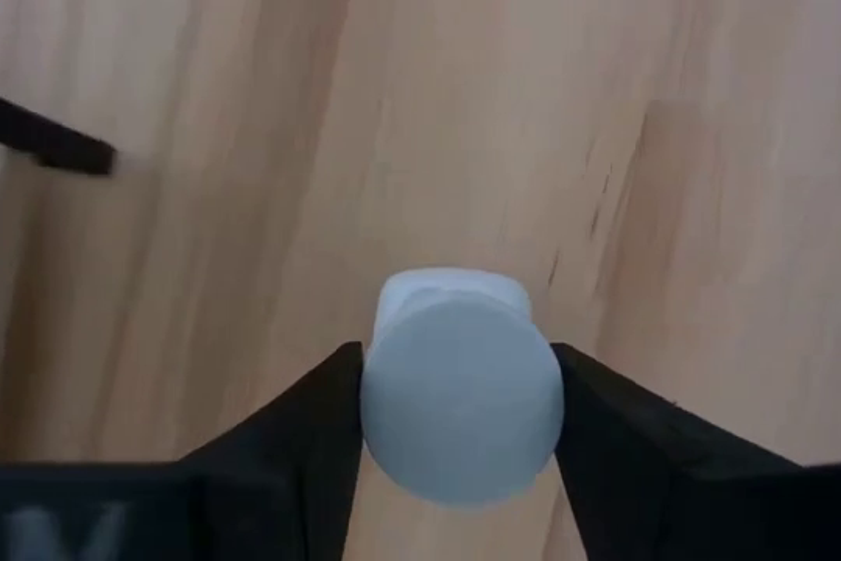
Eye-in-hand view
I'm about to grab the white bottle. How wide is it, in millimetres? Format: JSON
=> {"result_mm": 36}
